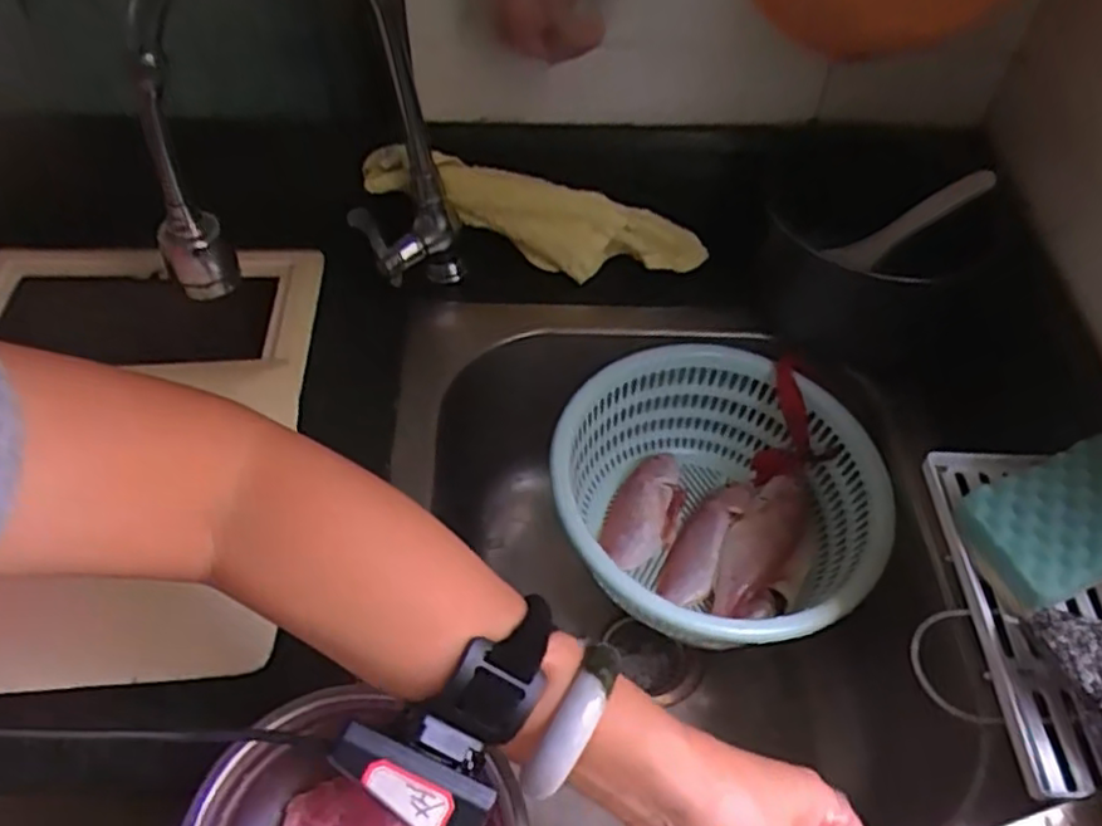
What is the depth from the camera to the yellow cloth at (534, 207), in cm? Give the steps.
Opposite edges: (368, 156), (690, 271)
Actual span across the line of sight ≈ 28.0 cm
Span in the image = √((690 - 368)² + (271 - 156)²) = 342 px
Focal length ≈ 810 px
Depth = focal length · actual span / span in the image = 810 · 28.0 / 342 = 66.3 cm
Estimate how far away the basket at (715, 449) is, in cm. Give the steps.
Opposite edges: (553, 495), (894, 495)
Actual span across the line of sight ≈ 27.1 cm
Span in the image = 894 - 553 = 341 px
Depth = focal length · actual span / span in the image = 810 · 27.1 / 341 = 64.4 cm
